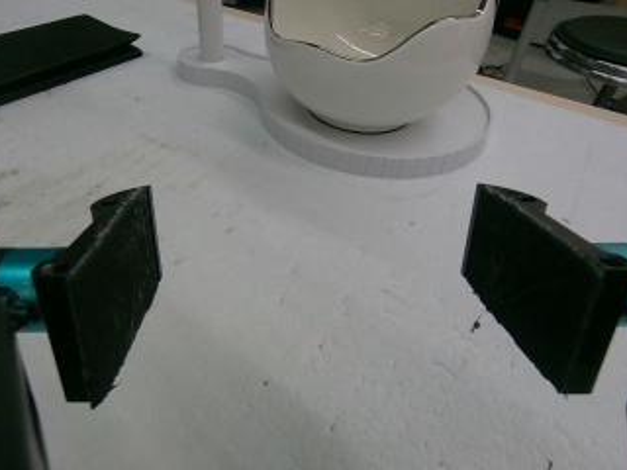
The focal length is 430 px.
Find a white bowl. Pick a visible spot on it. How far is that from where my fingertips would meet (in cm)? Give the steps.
Where the fingertips would meet: pixel (310, 267), depth ≈ 11.2 cm
White bowl: pixel (375, 59), depth ≈ 21.5 cm
Forward = object depth - fingertip depth = 21.5 - 11.2 = 10.3 cm
Right of the fingertips ≈ 4.1 cm
Down from the fingertips ≈ -9.8 cm
Straight-line distance = √(forward² + right² + down²) = √(10.3² + 4.1² + (-9.8)²) = 14.8 cm
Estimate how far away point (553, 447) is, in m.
0.145
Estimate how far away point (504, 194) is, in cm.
10.0
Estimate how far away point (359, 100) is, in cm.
23.8
